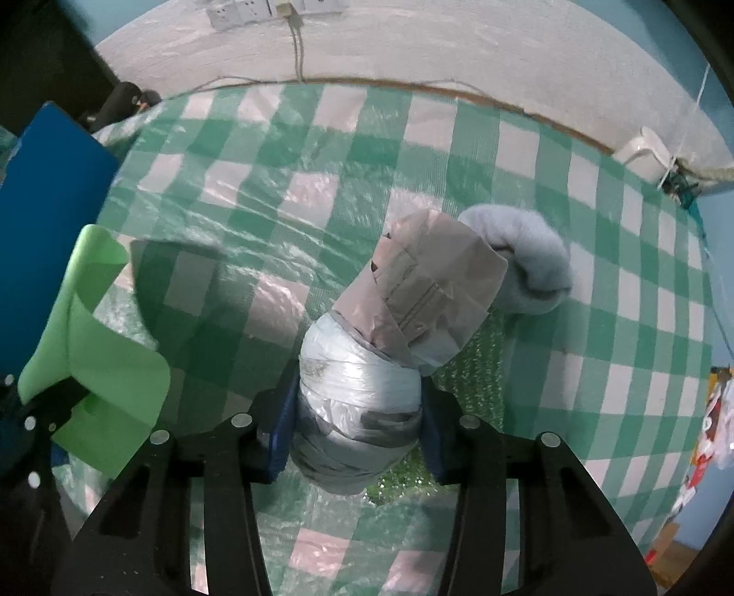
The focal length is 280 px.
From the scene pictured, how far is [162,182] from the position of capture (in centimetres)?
15.5

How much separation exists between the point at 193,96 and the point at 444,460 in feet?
0.909

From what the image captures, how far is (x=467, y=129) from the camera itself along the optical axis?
0.145 meters

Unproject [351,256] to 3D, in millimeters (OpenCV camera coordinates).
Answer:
(-2, -22, 150)

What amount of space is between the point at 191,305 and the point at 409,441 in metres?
0.137

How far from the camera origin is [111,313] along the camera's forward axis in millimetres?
139

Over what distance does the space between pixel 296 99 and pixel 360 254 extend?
0.118 metres

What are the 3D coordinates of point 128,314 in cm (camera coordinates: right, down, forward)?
(-14.8, 1.1, 14.2)

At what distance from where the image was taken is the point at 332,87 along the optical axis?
15.1 centimetres

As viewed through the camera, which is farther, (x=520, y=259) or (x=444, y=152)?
(x=444, y=152)

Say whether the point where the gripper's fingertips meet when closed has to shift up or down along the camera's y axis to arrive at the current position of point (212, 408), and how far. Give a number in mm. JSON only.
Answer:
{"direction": "down", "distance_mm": 27}

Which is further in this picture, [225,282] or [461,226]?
[225,282]

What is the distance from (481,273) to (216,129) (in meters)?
0.194

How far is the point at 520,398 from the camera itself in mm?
134

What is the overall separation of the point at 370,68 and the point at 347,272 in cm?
70.0

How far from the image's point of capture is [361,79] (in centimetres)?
59.0

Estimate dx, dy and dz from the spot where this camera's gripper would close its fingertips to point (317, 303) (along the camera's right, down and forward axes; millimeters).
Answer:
(-21, -33, 19)

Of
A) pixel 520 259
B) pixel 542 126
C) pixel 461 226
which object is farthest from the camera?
pixel 542 126

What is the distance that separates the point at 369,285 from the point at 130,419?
123mm

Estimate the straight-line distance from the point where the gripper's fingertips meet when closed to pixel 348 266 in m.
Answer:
0.057

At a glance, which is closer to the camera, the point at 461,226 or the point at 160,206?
the point at 461,226

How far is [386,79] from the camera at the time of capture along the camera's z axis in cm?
57.6

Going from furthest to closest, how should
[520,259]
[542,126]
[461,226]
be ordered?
[542,126] → [520,259] → [461,226]

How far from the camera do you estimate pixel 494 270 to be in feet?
0.280

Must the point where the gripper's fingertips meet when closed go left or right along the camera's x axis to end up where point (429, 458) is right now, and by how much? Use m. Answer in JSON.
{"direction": "right", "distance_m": 0.021}

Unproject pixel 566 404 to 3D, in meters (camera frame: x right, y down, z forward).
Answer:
(0.131, 0.067, 0.130)

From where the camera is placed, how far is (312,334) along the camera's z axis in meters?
0.098
